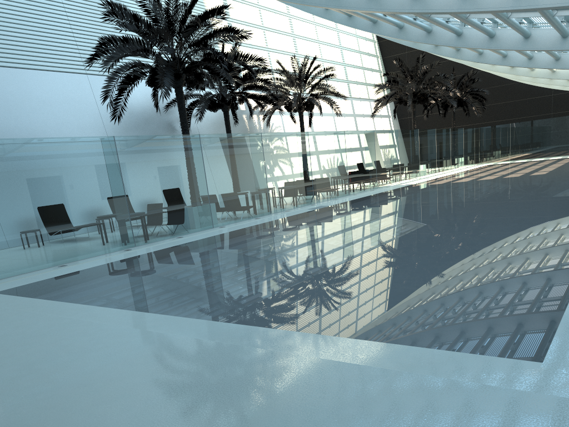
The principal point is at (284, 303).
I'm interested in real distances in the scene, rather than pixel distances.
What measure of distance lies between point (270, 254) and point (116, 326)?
415cm

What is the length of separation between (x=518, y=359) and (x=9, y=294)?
796cm

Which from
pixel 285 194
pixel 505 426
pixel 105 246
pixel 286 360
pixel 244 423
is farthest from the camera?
pixel 285 194

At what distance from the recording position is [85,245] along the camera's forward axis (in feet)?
36.1

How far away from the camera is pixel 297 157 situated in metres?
17.5

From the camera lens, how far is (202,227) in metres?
13.9

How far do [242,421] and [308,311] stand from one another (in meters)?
2.44

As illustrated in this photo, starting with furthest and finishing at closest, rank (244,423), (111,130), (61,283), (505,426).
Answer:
(111,130), (61,283), (244,423), (505,426)

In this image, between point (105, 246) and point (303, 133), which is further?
point (303, 133)

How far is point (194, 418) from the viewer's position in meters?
3.21

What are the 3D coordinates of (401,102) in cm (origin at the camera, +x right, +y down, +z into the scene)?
(702, -1209, 2906)

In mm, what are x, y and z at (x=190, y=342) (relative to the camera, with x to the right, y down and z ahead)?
(-908, 373, 4696)

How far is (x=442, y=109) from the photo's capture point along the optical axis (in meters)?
38.6

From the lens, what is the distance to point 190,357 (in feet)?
14.1

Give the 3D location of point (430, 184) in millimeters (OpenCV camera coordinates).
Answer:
(6809, -5570, 22615)

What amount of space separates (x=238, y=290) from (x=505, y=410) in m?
4.37

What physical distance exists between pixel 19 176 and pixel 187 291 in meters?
5.34

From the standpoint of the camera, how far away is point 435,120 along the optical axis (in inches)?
1542

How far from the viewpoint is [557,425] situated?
105 inches

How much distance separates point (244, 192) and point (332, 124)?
19405mm

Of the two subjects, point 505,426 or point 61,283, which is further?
point 61,283

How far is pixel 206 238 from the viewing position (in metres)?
12.6

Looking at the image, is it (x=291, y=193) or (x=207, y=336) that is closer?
(x=207, y=336)
